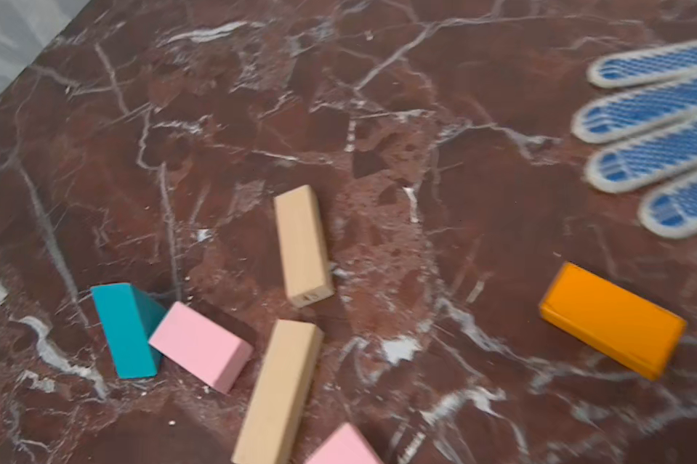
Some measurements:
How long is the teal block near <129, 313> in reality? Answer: About 2.3 inches.
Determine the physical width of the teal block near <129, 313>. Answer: About 1.3 inches.
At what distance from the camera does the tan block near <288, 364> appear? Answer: About 10.7 inches.
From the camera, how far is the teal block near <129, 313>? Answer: About 11.9 inches.
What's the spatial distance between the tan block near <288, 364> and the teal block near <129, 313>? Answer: About 4.3 inches.
